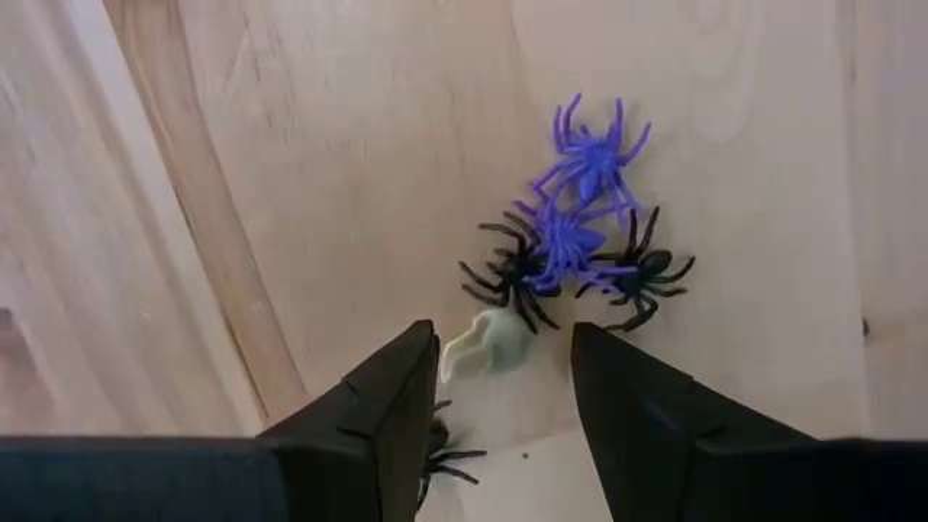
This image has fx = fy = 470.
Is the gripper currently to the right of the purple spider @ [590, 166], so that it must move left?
no

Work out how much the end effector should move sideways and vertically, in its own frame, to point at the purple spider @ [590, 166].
2.1 centimeters to the right and 3.8 centimeters up.

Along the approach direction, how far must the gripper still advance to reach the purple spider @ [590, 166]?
About 2.2 centimeters.

